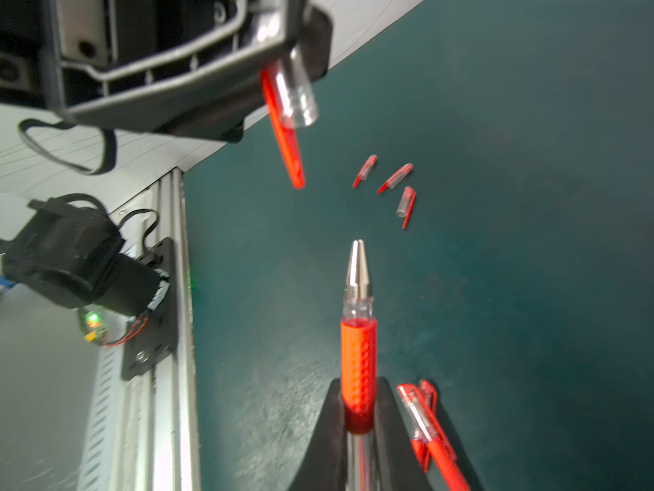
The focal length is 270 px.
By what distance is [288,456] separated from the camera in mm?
227

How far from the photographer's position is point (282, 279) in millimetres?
329

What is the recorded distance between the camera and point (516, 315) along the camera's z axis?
7.99 inches

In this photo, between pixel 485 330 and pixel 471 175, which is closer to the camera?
pixel 485 330

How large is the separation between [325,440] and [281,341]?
8.85 inches

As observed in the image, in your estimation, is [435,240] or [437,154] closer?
[435,240]

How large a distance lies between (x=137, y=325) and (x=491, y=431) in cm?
40.2

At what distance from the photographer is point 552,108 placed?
0.287m

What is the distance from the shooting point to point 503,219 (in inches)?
9.71

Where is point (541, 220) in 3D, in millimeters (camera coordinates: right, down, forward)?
(195, -21, 231)

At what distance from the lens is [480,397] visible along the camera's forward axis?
189mm

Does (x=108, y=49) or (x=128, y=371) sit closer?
(x=108, y=49)

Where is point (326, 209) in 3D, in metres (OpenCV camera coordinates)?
(0.002, -0.044, 0.360)

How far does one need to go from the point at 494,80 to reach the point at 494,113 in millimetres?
68

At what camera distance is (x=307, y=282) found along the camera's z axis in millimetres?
310

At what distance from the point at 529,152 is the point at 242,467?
1.276ft

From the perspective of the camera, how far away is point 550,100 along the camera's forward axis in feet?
0.964

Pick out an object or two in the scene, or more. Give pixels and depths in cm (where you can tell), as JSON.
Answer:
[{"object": "red pen cap", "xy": [291, 106]}, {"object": "uncapped pen", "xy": [358, 340], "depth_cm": 7.6}]
